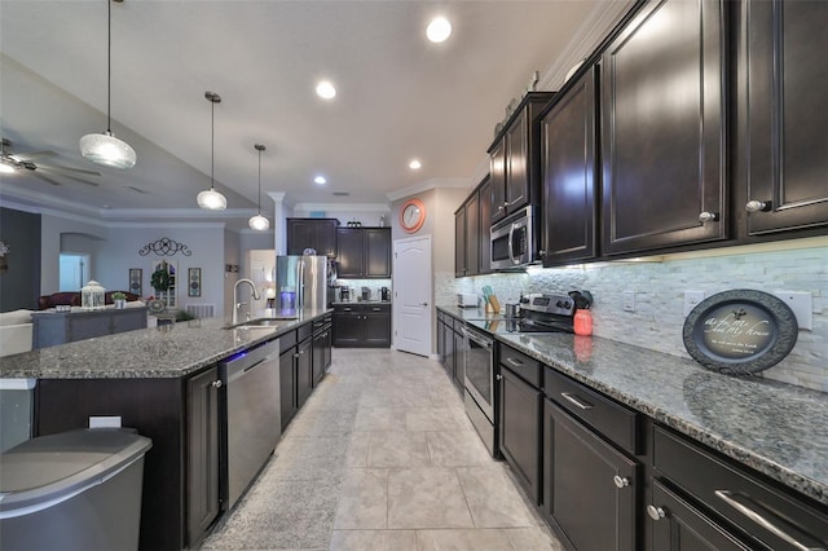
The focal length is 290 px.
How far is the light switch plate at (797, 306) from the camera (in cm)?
94.6
